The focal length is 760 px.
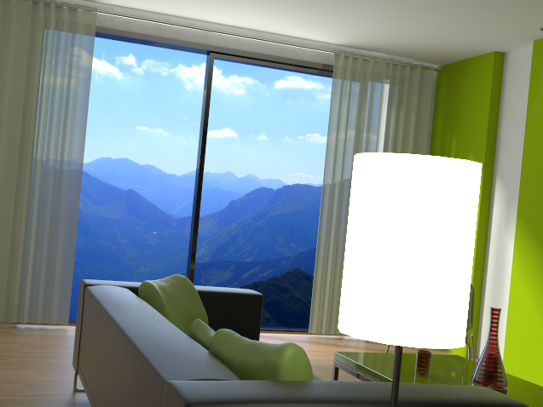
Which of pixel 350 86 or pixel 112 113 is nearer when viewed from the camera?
pixel 350 86

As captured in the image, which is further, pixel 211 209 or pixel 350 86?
pixel 211 209

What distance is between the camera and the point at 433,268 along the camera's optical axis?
1555 millimetres

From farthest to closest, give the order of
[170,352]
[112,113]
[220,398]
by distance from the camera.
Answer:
1. [112,113]
2. [170,352]
3. [220,398]

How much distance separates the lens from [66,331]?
5.92 metres

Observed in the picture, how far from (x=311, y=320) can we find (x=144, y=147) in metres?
6.57

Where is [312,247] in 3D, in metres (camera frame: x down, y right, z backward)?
(0.75, 0.70, -12.86)

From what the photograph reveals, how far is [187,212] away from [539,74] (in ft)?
25.6

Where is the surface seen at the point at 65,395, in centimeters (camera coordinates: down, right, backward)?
(104, -111, -406)

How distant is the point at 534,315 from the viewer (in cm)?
571

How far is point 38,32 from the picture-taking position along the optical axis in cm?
594

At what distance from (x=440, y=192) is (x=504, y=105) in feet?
17.2

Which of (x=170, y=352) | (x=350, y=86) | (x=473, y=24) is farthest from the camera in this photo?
(x=350, y=86)

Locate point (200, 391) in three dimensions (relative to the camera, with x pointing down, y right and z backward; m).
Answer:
(0.47, -0.18, -1.90)

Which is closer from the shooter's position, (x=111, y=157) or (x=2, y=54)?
(x=2, y=54)

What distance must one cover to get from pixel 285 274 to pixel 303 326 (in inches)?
36.8

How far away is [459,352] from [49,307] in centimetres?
348

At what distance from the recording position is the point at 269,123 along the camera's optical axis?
1294cm

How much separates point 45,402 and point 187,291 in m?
0.92

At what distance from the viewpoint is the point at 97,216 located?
1235 centimetres

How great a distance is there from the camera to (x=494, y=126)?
21.3 ft

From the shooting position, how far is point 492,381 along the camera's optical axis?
11.3 feet

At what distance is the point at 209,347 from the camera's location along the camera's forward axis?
2686mm
